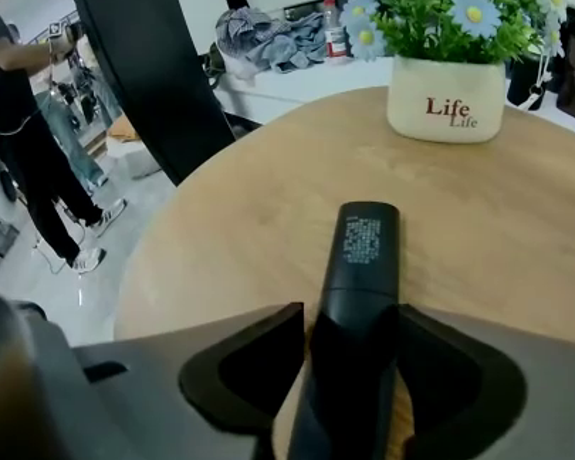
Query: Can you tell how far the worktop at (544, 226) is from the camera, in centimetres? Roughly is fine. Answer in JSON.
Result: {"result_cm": 8}
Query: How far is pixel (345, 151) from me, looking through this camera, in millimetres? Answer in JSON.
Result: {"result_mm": 196}
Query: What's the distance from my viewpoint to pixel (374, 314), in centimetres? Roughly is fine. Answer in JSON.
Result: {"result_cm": 10}
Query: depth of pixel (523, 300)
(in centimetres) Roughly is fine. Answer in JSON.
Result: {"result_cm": 7}
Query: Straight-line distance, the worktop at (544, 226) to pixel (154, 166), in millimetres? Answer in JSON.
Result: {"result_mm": 1733}
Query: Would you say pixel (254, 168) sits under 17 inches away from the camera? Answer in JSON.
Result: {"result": true}
